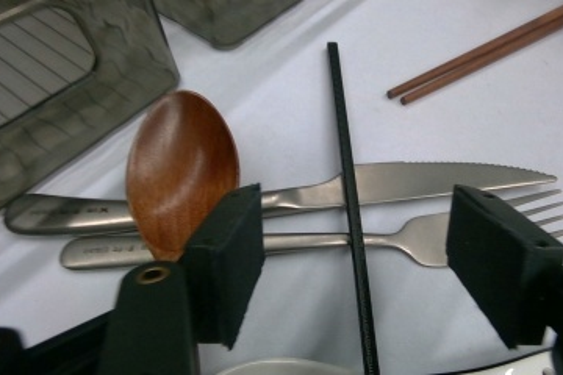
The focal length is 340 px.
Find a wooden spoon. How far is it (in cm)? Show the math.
Location: (182, 167)
Opposite edges: (135, 219), (220, 115)
Size in the image = √((220 − 135)² + (219 − 115)²) = 134 px
Actual size ≈ 5.1 cm
Depth = focal length × actual size / size in the image = 340 × 5.1 / 134 = 12.9 cm
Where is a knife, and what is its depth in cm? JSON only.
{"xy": [39, 214], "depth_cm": 13.1}
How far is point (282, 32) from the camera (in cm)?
20.7
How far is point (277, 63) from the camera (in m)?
0.19
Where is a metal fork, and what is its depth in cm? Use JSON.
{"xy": [91, 253], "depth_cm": 12.8}
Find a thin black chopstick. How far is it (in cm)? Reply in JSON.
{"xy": [366, 330], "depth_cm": 12.3}
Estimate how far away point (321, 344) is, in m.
0.12
